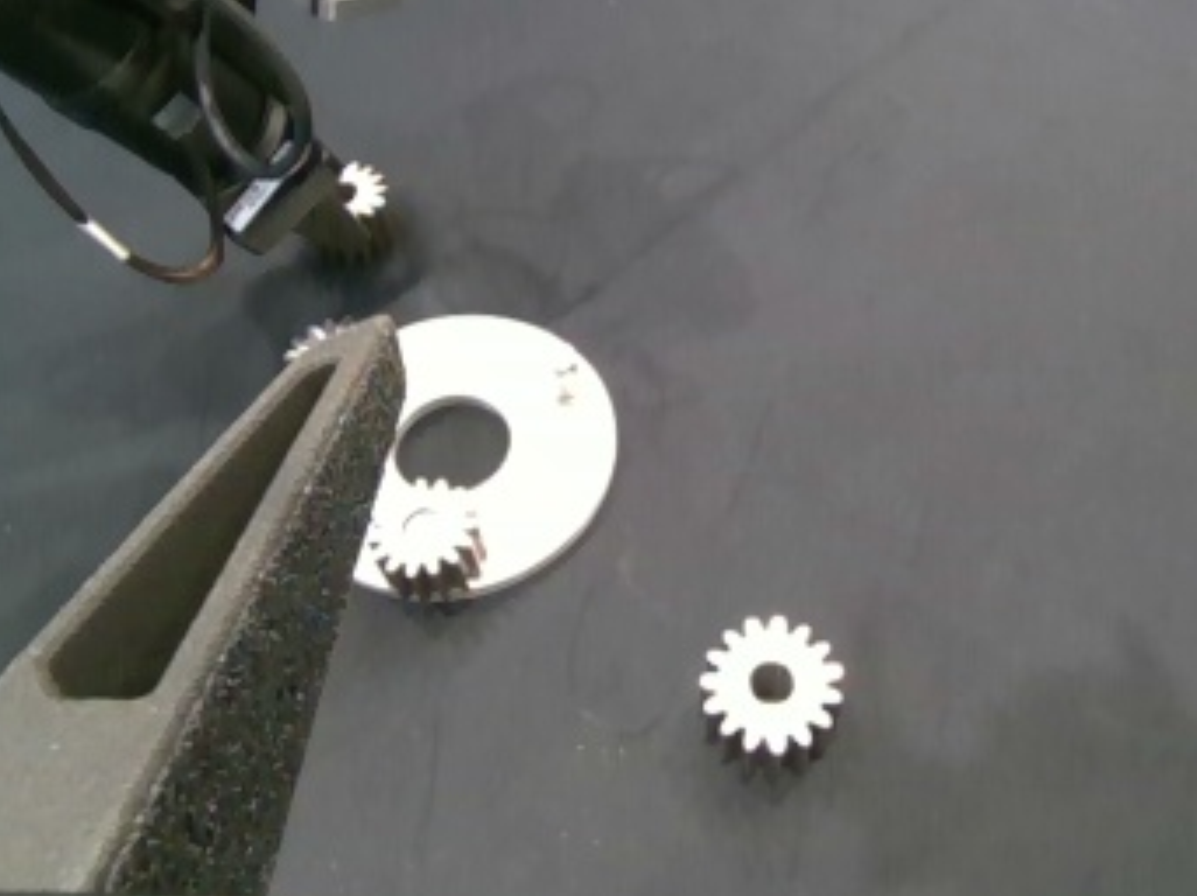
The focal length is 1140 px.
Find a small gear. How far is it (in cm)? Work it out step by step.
Position in the image: (768, 684)
Edge pixels: (750, 759), (790, 625)
Size in the image = √((790 - 750)² + (759 - 625)²) = 140 px
Real size ≈ 4.9 cm
Depth = focal length · real size / size in the image = 1140 · 4.9 / 140 = 39.9 cm
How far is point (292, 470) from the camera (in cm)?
9.9
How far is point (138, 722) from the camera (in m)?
0.074
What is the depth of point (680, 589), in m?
0.455
